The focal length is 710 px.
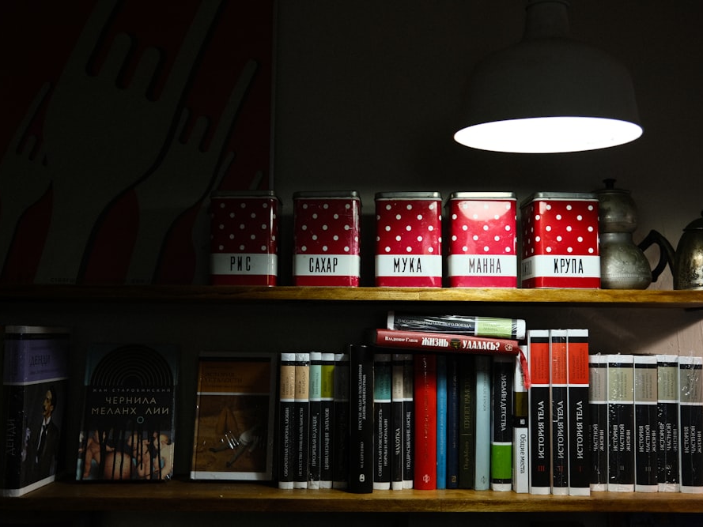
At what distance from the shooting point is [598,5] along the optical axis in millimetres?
1857

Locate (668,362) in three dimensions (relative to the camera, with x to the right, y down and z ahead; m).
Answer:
(0.71, 0.22, 1.58)

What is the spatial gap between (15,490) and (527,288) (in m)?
1.17

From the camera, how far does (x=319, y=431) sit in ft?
5.19

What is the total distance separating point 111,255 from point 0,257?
0.27 metres

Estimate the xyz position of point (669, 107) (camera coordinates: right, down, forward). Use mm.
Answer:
(820, -404, 1835)

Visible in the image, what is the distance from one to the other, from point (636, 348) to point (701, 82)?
71cm

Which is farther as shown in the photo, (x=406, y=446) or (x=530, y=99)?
(x=406, y=446)

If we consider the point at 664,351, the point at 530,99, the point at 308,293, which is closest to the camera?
the point at 530,99

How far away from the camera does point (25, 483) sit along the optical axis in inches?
59.4

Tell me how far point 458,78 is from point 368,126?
26cm

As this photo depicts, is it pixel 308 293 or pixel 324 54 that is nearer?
pixel 308 293

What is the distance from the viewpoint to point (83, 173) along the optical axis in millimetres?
1783

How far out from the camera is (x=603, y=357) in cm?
159

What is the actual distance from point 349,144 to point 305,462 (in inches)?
31.2

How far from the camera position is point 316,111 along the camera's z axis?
5.98ft

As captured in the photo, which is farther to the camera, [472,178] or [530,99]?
[472,178]

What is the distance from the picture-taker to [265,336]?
1783 mm

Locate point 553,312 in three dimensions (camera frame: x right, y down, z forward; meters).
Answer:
(0.51, 0.12, 1.78)

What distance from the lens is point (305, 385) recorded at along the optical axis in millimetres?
1586

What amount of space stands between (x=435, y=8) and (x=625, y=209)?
710 millimetres

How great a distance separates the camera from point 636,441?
1.57m

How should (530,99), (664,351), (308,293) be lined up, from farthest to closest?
1. (664,351)
2. (308,293)
3. (530,99)
